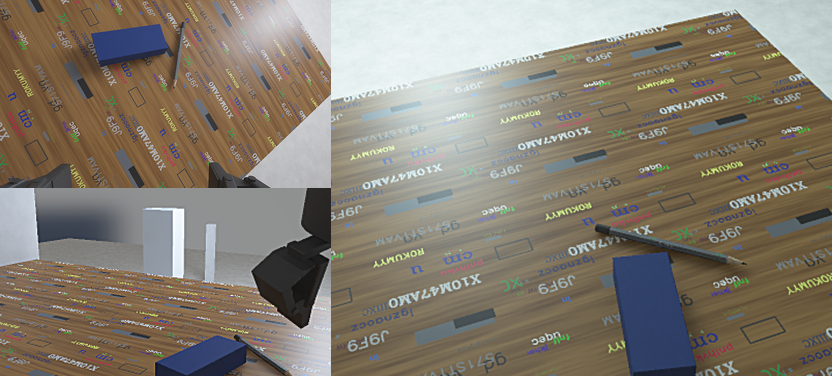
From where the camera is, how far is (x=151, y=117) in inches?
11.58

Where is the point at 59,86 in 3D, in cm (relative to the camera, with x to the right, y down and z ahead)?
(-16.9, -1.2, 26.5)

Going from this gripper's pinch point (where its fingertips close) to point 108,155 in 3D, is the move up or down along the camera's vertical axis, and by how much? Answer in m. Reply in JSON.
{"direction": "down", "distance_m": 0.032}

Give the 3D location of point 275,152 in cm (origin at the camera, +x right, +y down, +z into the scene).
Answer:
(71.4, 37.9, 108.2)

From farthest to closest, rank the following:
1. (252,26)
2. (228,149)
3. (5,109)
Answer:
1. (252,26)
2. (228,149)
3. (5,109)

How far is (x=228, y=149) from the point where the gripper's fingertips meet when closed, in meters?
0.239

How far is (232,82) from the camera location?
0.352 m

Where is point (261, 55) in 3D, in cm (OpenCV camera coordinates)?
(22.2, -9.0, 38.8)

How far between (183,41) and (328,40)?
180.0 centimetres

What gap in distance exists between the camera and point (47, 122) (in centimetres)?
25.2

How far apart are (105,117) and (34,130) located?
3.96 inches

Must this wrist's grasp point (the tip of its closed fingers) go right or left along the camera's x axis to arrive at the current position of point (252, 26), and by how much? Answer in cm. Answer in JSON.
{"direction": "right", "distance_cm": 22.9}

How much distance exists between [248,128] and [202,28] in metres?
0.231

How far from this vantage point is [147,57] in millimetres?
312

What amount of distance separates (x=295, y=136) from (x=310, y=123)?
17.9cm

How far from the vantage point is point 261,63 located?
38.4 centimetres

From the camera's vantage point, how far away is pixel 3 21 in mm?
262

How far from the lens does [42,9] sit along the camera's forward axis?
11.07 inches

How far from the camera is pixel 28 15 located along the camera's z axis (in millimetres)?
274

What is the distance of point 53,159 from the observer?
24.5 centimetres

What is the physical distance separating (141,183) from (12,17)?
13.25 inches

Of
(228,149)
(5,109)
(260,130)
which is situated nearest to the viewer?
(5,109)

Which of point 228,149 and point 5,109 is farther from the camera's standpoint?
point 228,149

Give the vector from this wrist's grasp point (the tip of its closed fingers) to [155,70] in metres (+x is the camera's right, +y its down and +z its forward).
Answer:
(0.001, -0.110, 0.180)

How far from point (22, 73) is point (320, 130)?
1.690 m

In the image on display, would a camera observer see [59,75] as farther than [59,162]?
Yes

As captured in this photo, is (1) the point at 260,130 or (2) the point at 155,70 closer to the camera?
(2) the point at 155,70
